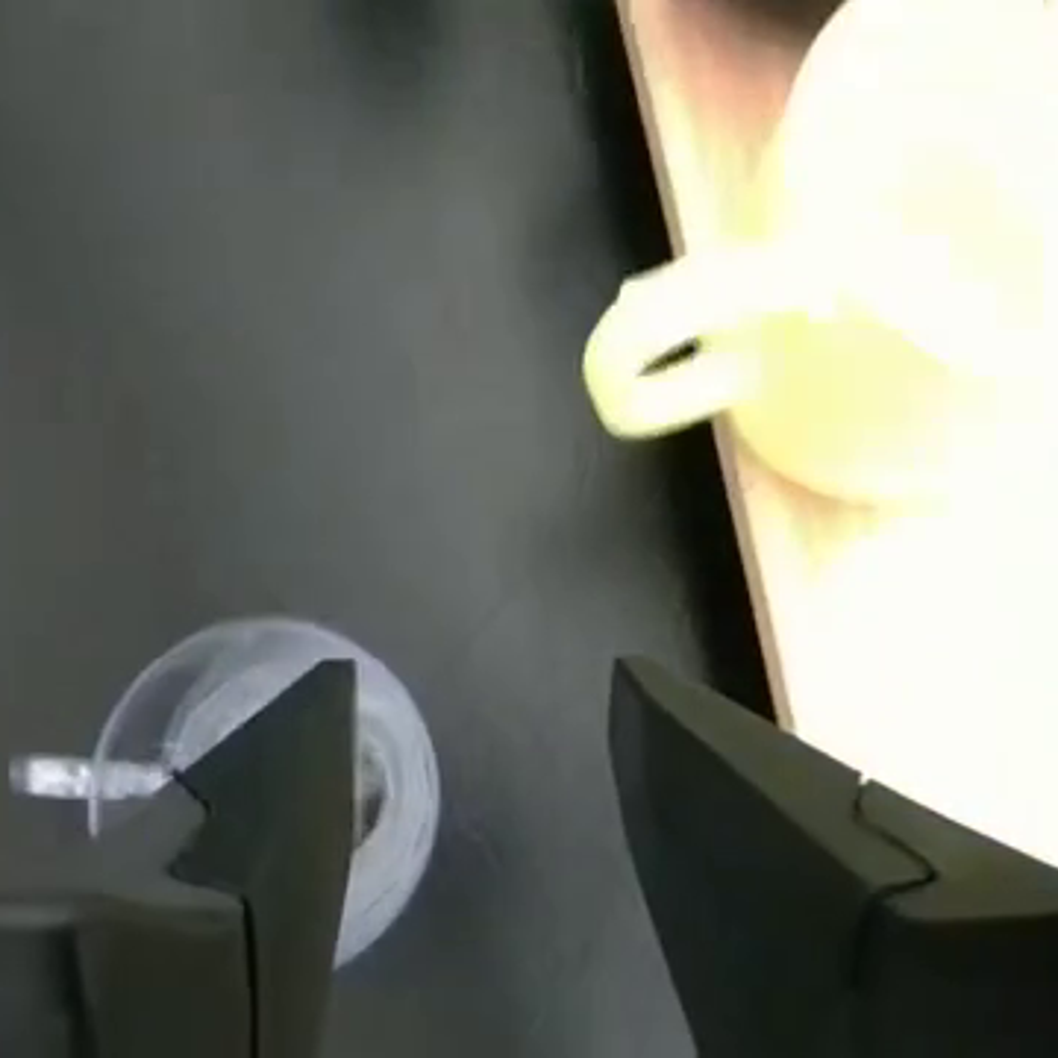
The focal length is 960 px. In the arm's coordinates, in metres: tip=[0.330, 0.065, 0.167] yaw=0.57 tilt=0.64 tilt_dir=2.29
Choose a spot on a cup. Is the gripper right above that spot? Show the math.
Cup: at (395, 853)
Spot straight below the gripper: (496, 755)
Error right in the image ≈ -0.028 m
Error up in the image ≈ -0.027 m
Image right, in the arm's axes = (cos(yaw), sin(yaw)) = (cos(0.57), sin(0.57)) = (0.842, 0.540)
Image up, in the arm's axes = (-sin(yaw), cos(yaw)) = (-0.540, 0.842)
Move = error right · image right + error up · image up = -0.028 · (0.842, 0.540) + (-0.027) · (-0.540, 0.842) = (-0.009, -0.038) m
Goal = tip + move = (0.330, 0.065) + (-0.009, -0.038) = (0.321, 0.027) m
Distance to move = √((-0.009)² + (-0.038)²) = 0.039 m
Lined up (within 0.02 m)? 0.039 ≥ 0.02, so no
